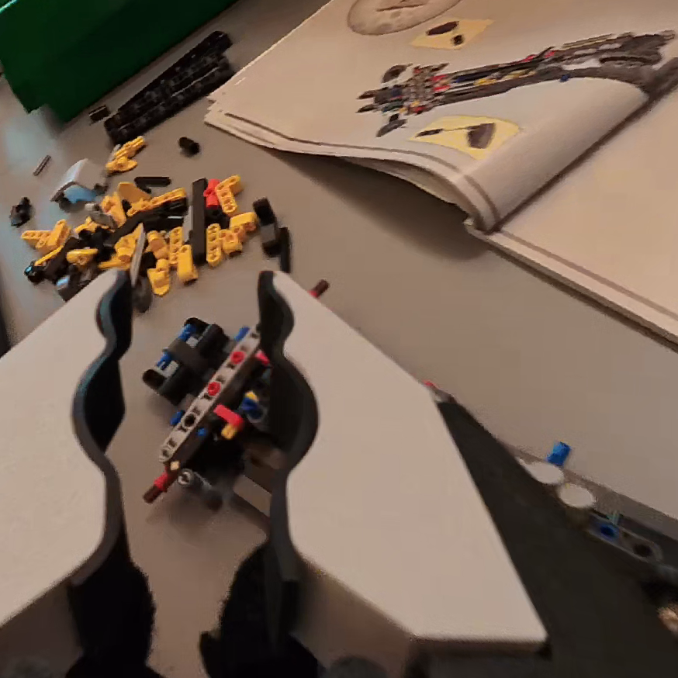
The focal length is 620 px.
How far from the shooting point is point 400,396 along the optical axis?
0.328 ft

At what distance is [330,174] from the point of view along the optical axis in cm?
34.9

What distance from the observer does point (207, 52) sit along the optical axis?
0.477m

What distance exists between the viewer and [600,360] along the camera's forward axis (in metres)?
0.239

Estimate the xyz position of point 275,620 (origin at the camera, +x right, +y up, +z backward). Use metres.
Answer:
(-0.023, -0.093, -0.206)

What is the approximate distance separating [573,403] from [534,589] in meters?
0.167

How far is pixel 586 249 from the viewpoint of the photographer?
0.264 metres

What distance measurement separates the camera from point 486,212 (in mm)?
273

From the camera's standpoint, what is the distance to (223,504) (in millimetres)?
242

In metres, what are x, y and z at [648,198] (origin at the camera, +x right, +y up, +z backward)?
(0.112, 0.054, -0.270)

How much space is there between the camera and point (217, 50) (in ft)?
1.497

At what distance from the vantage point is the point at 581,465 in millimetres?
218

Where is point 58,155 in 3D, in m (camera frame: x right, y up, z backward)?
(-0.233, 0.152, -0.478)
